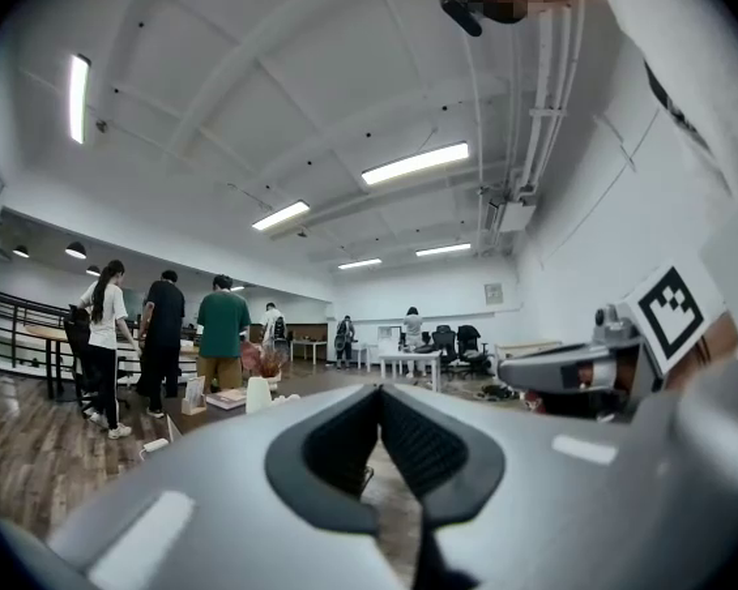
does point (264, 295) sit closer to the lens than point (210, 202) does
(Y/N)
N
Find the real distance, not the image one, between point (264, 295) and point (210, 202).
3.11 m
Where along the depth axis is point (384, 238), counting from the camera?
4.86 m
what's the gap in depth from point (192, 265) to point (354, 363)
2.70 m
